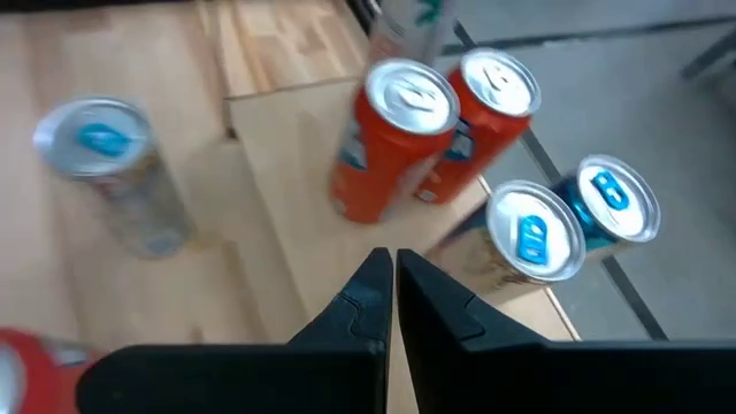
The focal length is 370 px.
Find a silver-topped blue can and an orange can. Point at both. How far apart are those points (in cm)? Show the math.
Silver-topped blue can: at (604, 190), depth ≈ 20.2 cm
Orange can: at (397, 138), depth ≈ 20.8 cm
Gap in the image plane ≈ 11.6 cm
Depth gap = 20.8 − 20.2 = 0.6 cm
Straight-line distance = √(gap in the image plane² + depth gap²) = √(11.6² + 0.6²) = 11.6 cm
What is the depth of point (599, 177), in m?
0.20
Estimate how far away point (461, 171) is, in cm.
27.7
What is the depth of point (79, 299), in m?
0.28
